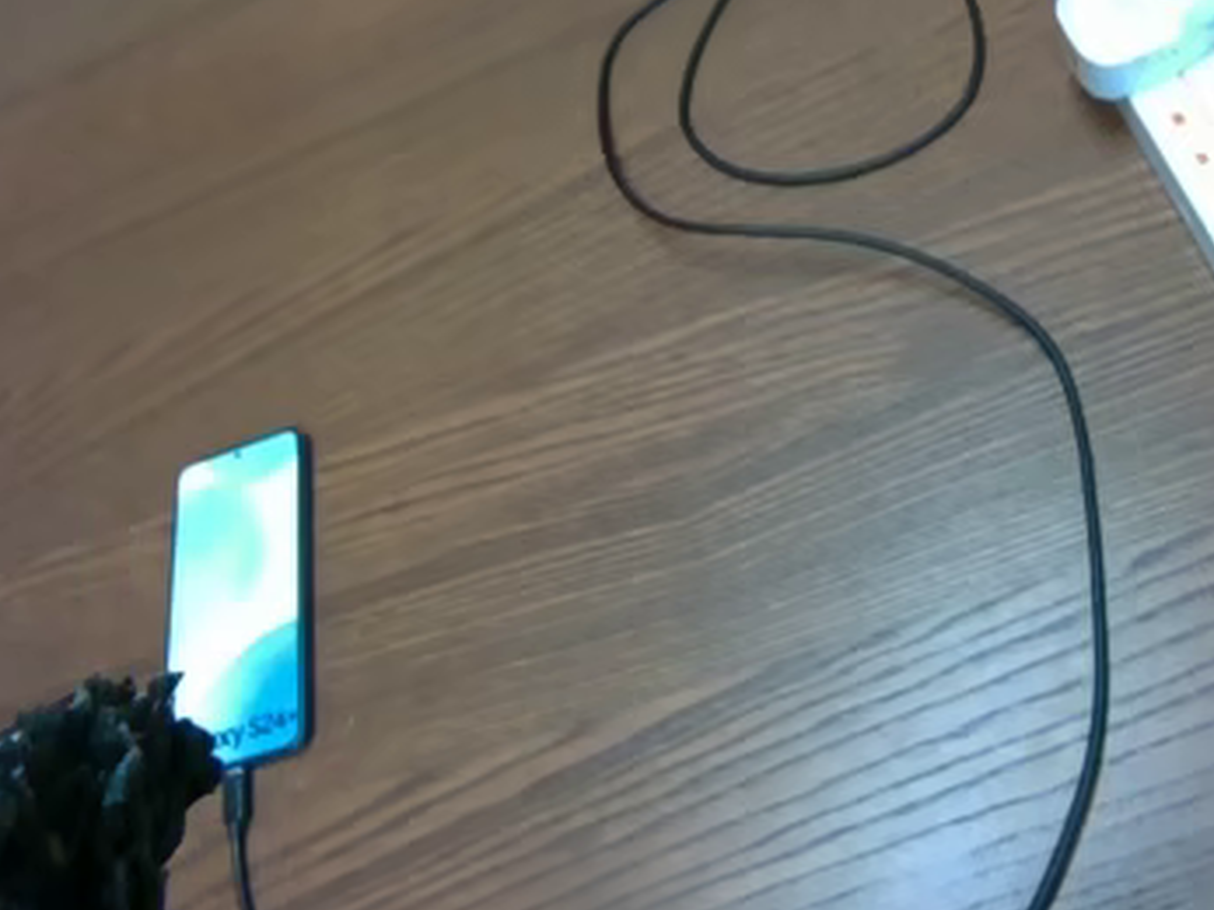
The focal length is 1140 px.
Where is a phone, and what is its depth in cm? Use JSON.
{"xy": [243, 491], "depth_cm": 56.0}
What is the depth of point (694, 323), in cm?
53.2
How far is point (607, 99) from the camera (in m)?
0.615
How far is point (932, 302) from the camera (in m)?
0.498
